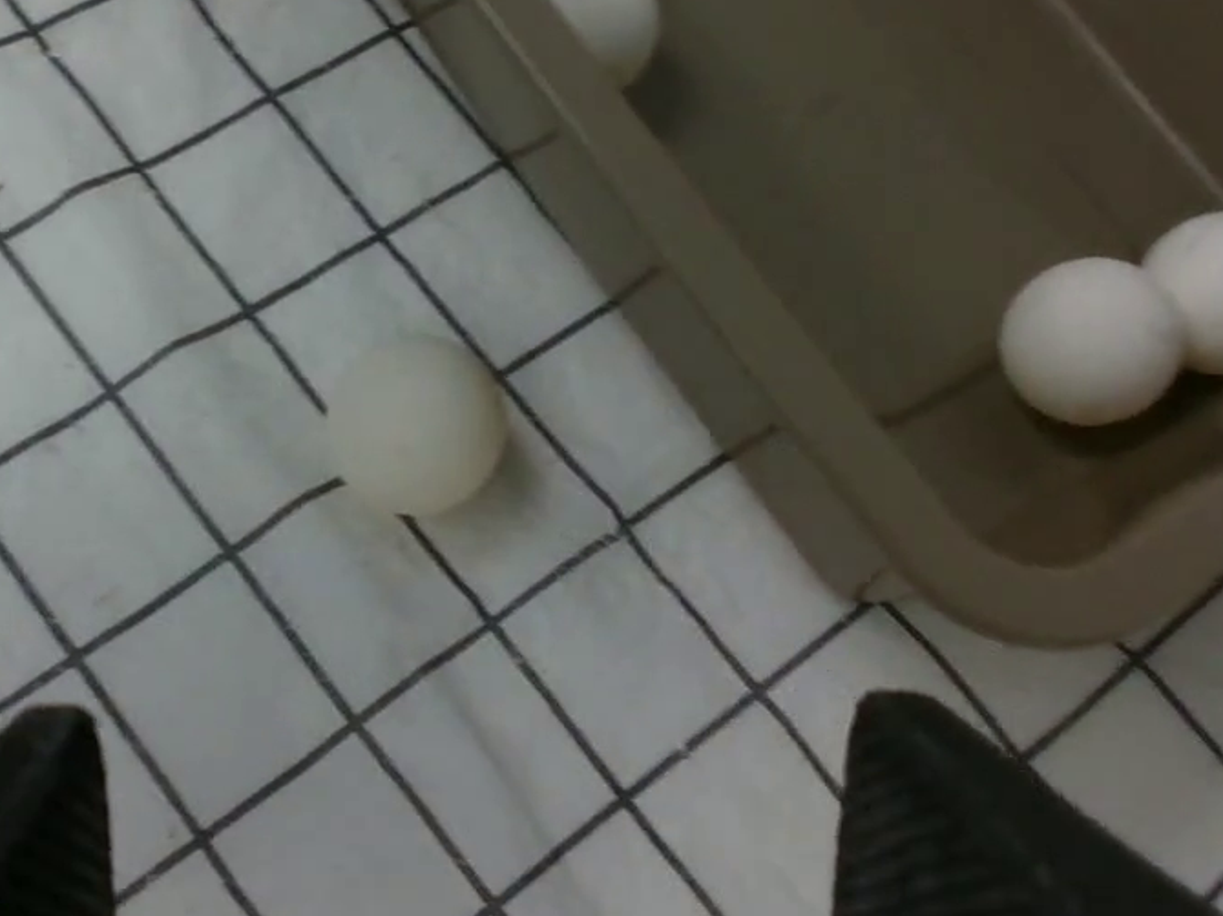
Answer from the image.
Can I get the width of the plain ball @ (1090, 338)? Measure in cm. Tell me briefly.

Edge to edge, the plain ball @ (1090, 338) spans 3.9 centimetres.

